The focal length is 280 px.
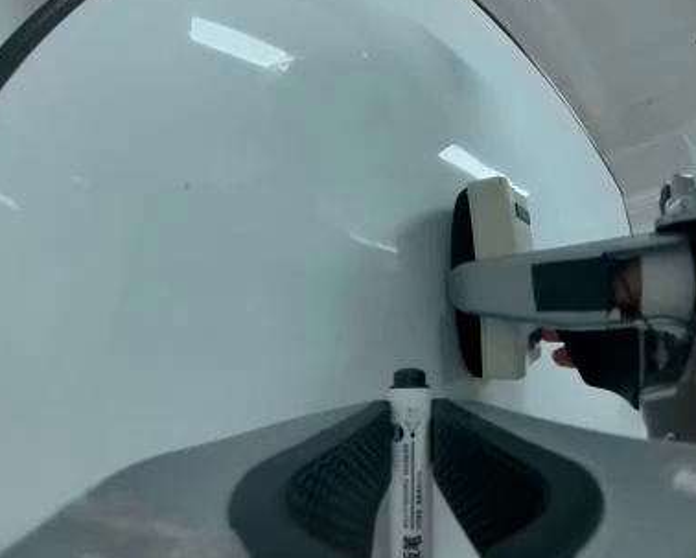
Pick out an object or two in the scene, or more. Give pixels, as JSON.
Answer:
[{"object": "half-hidden marker", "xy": [407, 518]}]

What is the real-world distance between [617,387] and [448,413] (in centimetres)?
11.2

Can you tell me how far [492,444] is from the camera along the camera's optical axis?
2.55 inches

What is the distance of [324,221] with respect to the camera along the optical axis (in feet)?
0.43

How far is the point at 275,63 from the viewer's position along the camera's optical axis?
128 millimetres

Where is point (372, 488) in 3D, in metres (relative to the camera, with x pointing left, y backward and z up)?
(-0.007, -0.091, -0.078)

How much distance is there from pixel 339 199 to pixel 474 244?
0.08 m

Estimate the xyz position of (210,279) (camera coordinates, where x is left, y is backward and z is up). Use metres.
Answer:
(0.053, -0.106, -0.001)

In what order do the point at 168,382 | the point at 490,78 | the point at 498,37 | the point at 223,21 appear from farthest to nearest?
the point at 498,37 > the point at 490,78 > the point at 223,21 > the point at 168,382

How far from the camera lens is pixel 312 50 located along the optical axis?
0.462ft

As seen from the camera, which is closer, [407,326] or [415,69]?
[407,326]

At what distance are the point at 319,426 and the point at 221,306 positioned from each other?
0.06 meters

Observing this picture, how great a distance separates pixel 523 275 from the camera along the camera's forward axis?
0.10 m

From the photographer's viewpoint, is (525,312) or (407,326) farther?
(407,326)

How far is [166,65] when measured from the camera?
100mm

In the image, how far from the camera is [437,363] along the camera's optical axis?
0.15 m

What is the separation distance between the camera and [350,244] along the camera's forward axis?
0.14m

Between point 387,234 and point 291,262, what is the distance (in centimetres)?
5.6
